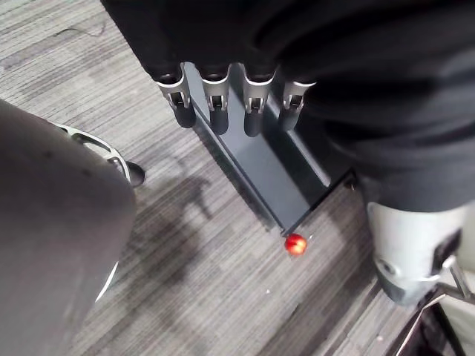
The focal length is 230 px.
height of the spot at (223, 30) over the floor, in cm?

54 centimetres

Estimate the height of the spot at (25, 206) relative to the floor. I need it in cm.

46 centimetres

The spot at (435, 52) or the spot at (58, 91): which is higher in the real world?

the spot at (435, 52)

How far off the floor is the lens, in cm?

61 centimetres

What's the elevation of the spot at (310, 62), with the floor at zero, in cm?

55 centimetres

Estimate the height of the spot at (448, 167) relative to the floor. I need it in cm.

56 centimetres

